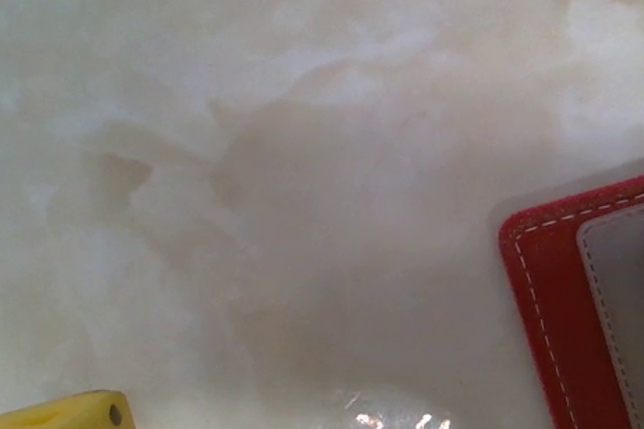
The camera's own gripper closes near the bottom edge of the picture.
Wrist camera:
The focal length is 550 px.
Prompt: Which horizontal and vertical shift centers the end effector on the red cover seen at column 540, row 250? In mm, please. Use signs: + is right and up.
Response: 24, 26

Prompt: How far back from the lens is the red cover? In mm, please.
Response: 95

